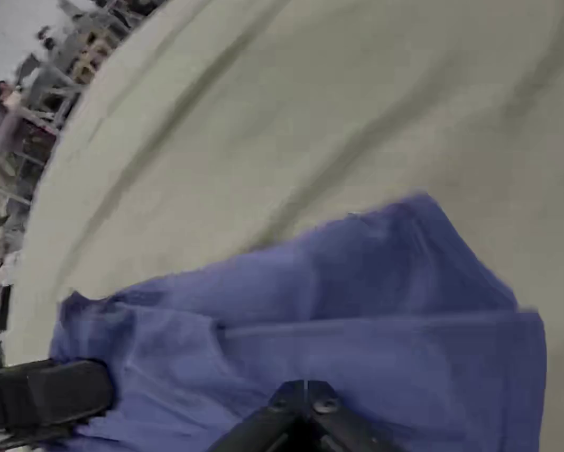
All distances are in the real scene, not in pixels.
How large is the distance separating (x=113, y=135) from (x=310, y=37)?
0.40m

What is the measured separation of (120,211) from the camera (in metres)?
0.36

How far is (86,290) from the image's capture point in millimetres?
341

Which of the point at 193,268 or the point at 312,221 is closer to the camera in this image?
the point at 312,221

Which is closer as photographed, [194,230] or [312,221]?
[312,221]

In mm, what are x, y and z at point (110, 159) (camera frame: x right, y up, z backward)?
(-290, 117, -453)

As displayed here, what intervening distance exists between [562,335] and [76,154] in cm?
87.6

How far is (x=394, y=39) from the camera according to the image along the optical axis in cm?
23.5

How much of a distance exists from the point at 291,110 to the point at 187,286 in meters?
0.17

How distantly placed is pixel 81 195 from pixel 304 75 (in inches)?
17.81

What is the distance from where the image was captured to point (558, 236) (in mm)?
116

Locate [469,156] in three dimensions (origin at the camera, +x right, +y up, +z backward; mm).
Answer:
(116, 46, -161)

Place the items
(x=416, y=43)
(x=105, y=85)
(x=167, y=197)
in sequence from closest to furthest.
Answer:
(x=416, y=43) → (x=167, y=197) → (x=105, y=85)

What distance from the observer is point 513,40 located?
0.17m

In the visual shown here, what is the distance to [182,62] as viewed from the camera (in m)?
0.46

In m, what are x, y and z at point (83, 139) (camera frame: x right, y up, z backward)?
(-0.503, 0.225, -0.643)

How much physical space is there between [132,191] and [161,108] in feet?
0.48

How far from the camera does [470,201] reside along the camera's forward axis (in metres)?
0.15

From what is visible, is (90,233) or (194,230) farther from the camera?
(90,233)

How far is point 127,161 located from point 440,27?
1.395 feet

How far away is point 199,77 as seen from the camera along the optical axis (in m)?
0.39

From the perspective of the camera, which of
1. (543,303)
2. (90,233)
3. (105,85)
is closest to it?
(543,303)

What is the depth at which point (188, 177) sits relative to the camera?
29.9 centimetres
